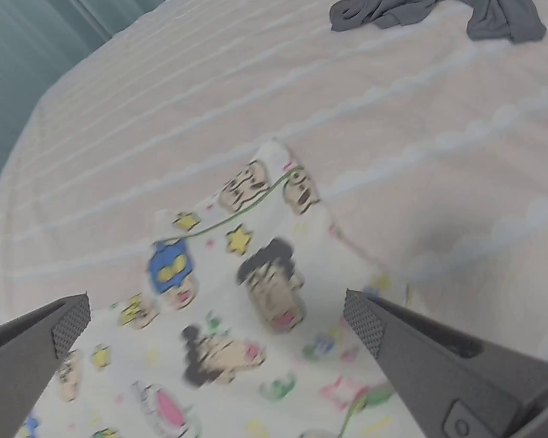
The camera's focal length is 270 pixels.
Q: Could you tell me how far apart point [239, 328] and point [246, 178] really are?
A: 12.4 cm
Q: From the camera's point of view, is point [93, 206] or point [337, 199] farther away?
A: point [93, 206]
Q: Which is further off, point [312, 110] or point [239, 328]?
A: point [312, 110]
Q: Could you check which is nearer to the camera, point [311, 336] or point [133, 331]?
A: point [311, 336]
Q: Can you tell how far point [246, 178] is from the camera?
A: 24.2 cm
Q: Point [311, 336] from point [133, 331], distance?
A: 15.0 cm
